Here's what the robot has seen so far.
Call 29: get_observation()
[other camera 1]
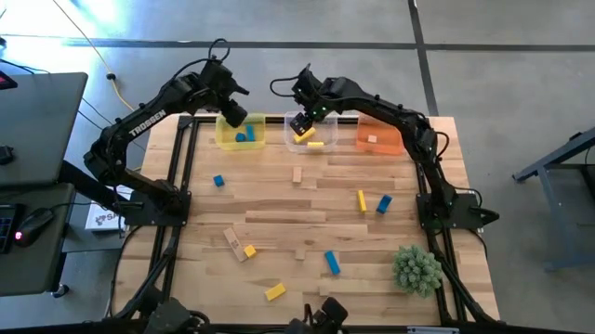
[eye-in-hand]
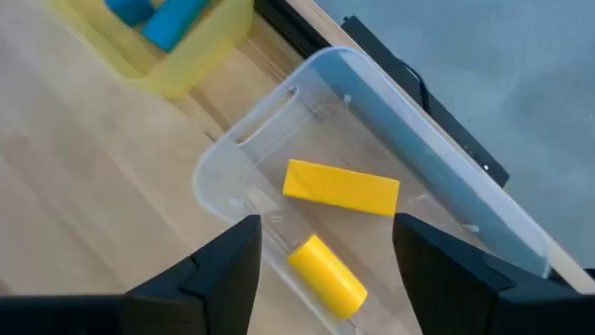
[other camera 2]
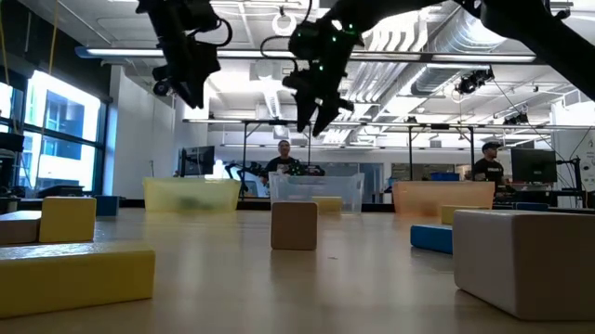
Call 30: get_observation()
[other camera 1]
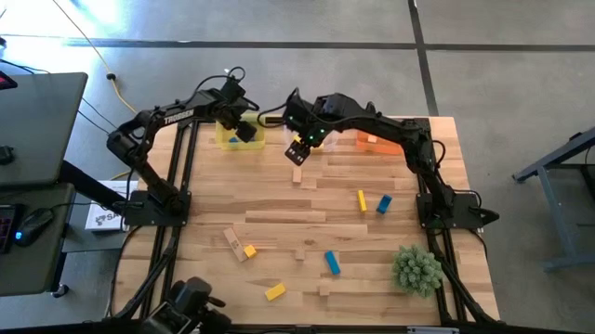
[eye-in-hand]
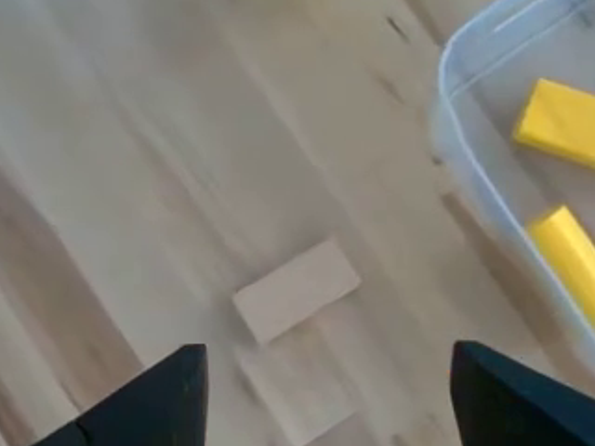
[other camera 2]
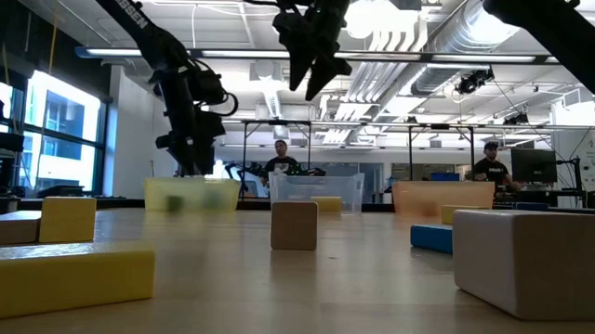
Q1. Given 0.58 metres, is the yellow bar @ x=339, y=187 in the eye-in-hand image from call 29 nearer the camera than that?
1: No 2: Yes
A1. 2: Yes

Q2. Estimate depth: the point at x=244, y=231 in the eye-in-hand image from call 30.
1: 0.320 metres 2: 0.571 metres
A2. 1: 0.320 metres

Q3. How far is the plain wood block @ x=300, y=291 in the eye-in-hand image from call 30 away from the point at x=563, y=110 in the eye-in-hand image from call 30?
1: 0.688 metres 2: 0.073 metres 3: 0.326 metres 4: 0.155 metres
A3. 4: 0.155 metres

